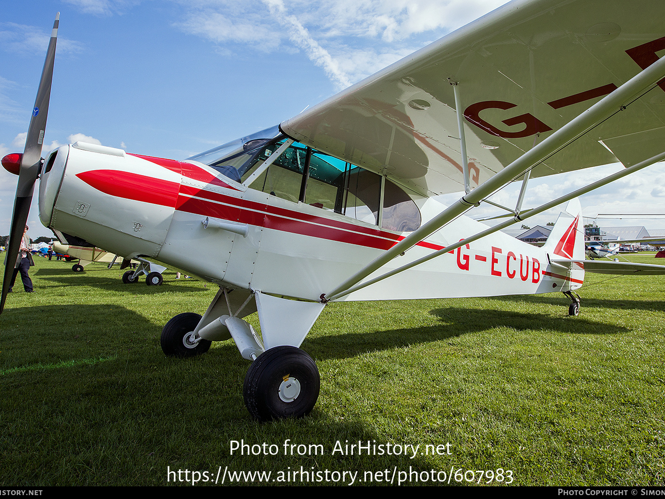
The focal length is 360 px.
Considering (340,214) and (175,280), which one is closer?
(340,214)

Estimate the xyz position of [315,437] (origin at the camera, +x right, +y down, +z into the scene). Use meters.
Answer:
(-0.11, 1.24, 2.36)

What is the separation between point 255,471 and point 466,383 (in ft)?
6.95

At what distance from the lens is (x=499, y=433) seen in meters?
2.39

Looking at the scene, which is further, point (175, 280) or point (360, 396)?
point (175, 280)

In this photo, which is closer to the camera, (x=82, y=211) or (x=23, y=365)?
(x=82, y=211)

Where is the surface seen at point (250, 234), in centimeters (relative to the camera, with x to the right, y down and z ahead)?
(-70, -13, 306)

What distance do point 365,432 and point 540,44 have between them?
9.02ft

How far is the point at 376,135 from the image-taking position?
3.32 metres

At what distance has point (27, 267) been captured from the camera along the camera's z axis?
10005mm

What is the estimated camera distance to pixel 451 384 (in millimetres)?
3260

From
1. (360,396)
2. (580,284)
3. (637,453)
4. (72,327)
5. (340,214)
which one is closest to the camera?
(637,453)

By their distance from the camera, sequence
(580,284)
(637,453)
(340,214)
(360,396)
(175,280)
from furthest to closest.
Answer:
(175,280)
(580,284)
(340,214)
(360,396)
(637,453)

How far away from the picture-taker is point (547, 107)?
2.81m

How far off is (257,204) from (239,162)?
43 centimetres

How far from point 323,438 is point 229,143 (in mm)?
2661

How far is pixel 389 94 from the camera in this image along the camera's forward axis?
2.77 meters

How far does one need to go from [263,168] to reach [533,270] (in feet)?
16.4

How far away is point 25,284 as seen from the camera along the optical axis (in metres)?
9.49

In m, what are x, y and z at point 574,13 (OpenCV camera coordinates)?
(1.35, -1.32, 1.97)

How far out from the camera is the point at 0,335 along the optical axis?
504 cm

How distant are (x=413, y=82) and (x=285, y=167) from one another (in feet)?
4.38

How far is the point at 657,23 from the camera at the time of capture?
6.58ft
